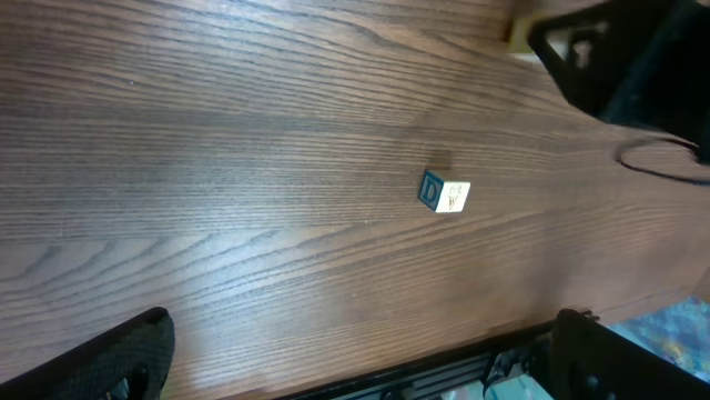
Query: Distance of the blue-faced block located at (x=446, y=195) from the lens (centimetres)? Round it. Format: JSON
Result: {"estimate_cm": 31}
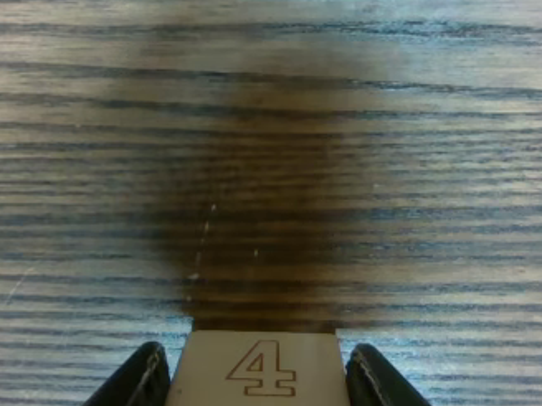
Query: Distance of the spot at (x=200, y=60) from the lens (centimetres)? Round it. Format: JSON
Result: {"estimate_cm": 10}
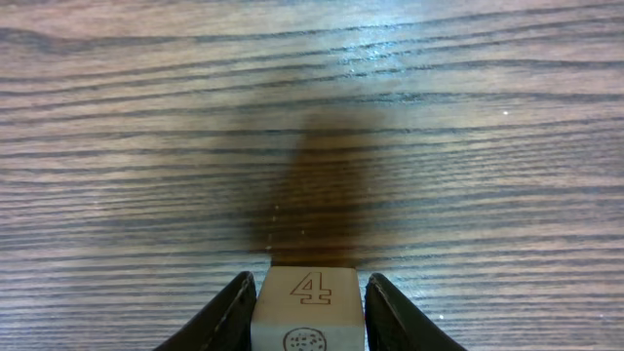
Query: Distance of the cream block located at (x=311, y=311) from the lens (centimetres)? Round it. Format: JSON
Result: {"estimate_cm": 8}
